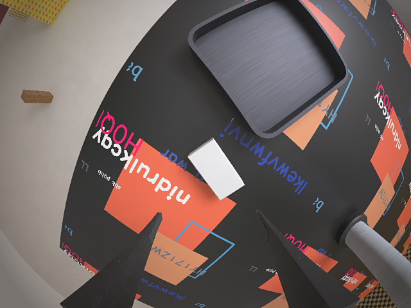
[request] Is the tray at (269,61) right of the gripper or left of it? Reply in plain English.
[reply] Aligning the TCP with the tray requires a shift to the right.
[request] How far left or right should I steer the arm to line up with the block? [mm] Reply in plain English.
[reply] The lateral shift required before the jaws line up with the block is 10 mm to the right.
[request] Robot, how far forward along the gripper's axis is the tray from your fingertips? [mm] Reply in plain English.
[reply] Counting only the direction the gripper points, the tray is ahead of the jaw tips by 101 mm.
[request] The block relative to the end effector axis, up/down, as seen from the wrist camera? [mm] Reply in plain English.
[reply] To bring the jaws onto the block vertically in the wrist view, the gripper should travel 15 mm up.
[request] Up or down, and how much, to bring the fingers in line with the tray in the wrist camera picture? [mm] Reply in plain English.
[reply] Relative to where the jaws point in the wrist view, the tray is 159 mm up.
